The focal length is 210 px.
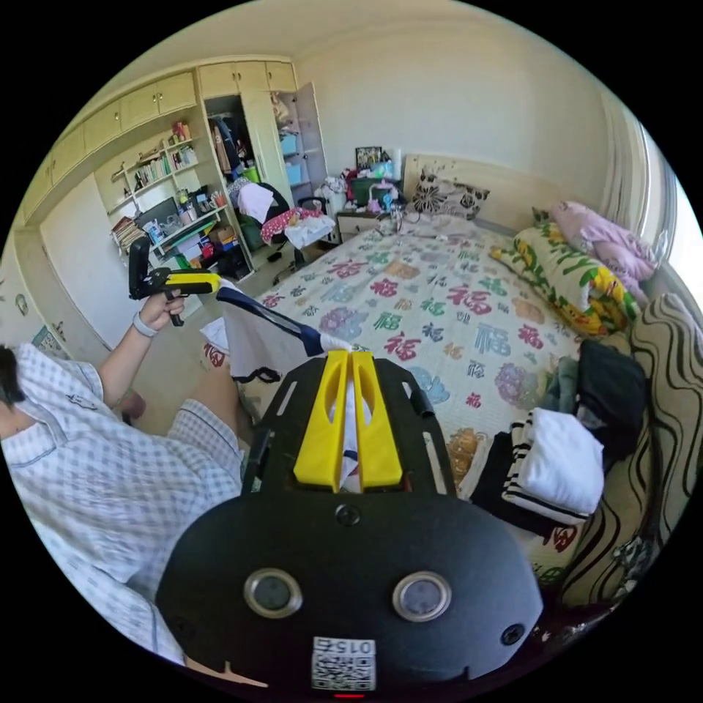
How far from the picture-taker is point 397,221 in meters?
1.175

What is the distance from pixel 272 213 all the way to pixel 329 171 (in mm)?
905

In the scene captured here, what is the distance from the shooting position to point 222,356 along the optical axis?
60.8 cm

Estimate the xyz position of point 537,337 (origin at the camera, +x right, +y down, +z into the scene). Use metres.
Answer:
(0.627, -0.066, 0.531)

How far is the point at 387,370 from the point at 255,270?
2190 mm

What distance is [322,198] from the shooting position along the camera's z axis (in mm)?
1262

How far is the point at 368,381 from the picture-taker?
96 millimetres

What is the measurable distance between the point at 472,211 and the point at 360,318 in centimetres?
126.5

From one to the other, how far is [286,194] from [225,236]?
738mm

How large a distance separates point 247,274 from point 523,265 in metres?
2.171

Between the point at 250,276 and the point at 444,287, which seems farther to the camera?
the point at 250,276

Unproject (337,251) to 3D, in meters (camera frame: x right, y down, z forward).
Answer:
(-0.085, -0.573, 1.032)

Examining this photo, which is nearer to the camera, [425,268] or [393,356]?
[393,356]

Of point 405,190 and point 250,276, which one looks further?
point 250,276

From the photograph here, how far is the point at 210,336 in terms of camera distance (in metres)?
0.616

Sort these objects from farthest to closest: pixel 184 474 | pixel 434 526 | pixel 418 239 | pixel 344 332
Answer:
pixel 418 239 → pixel 344 332 → pixel 184 474 → pixel 434 526

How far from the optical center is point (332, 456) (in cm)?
6.4

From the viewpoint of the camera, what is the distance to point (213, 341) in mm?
607

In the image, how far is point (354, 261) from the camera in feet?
3.036

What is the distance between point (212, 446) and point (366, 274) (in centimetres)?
79.3

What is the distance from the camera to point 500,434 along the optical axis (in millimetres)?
317

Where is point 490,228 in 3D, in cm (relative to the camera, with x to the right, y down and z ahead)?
(102.8, -96.4, 116.7)

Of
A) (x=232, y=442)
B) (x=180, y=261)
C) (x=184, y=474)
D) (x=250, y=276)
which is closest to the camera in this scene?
(x=184, y=474)
